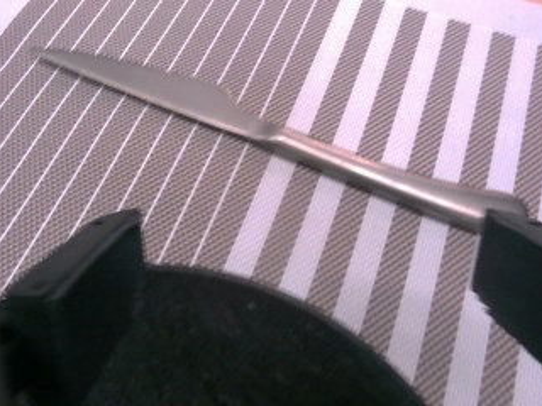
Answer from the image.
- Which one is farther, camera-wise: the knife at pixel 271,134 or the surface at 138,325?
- The knife at pixel 271,134
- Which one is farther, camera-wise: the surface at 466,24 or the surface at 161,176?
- The surface at 466,24
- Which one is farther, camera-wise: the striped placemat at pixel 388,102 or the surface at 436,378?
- The striped placemat at pixel 388,102
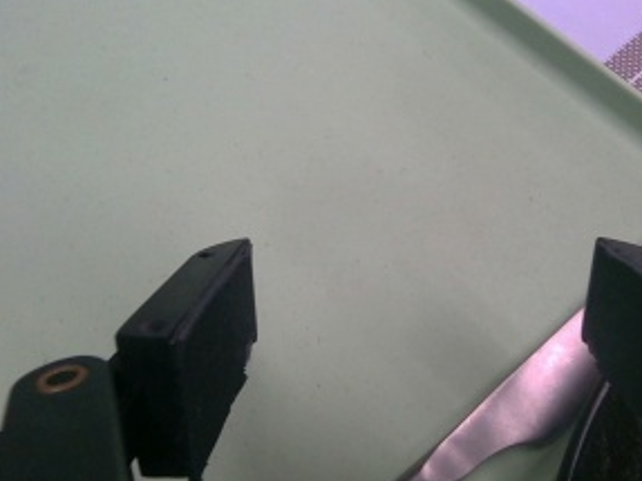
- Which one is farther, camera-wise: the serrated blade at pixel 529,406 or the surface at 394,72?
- The surface at 394,72
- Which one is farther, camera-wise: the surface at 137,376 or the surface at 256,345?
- The surface at 256,345
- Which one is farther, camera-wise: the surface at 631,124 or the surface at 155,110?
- The surface at 155,110
